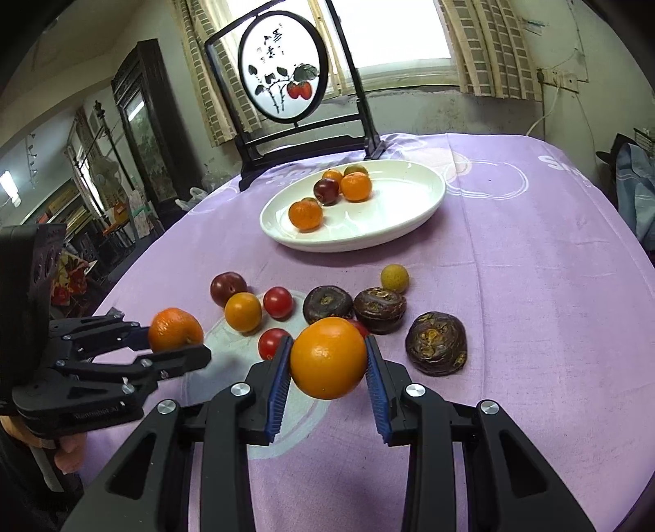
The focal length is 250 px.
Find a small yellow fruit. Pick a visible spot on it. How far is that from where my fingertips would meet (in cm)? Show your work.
Where the fingertips would meet: at (330, 348), depth: about 12.9 cm
Small yellow fruit: at (394, 278), depth: about 20.8 cm
Forward = object depth - fingertip depth = 20.8 - 12.9 = 7.9 cm
Right of the fingertips: about 5.4 cm
Down from the fingertips: about -3.6 cm
Distance = sqrt(forward^2 + right^2 + down^2) = sqrt(7.9^2 + 5.4^2 + (-3.6)^2) = 10.2 cm
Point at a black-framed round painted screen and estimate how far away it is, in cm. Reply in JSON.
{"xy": [283, 78], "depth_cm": 42.6}
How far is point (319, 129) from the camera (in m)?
1.099
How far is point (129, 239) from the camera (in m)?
2.565
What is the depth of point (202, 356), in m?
0.148
